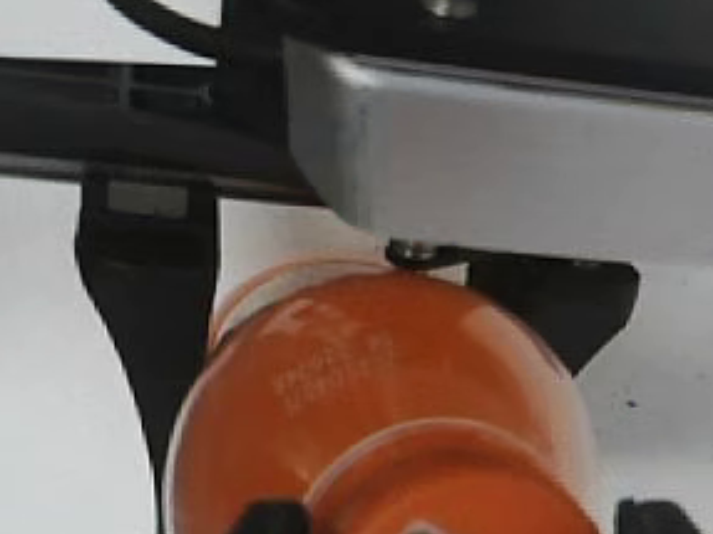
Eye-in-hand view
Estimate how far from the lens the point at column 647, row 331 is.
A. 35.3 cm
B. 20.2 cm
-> A
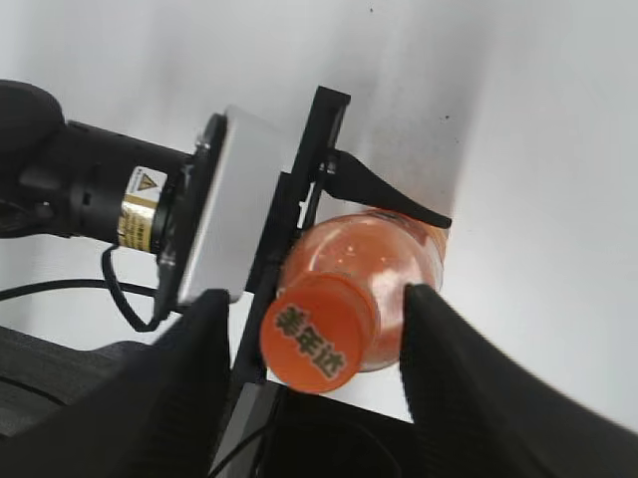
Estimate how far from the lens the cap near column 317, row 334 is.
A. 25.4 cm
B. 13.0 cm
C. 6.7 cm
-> B
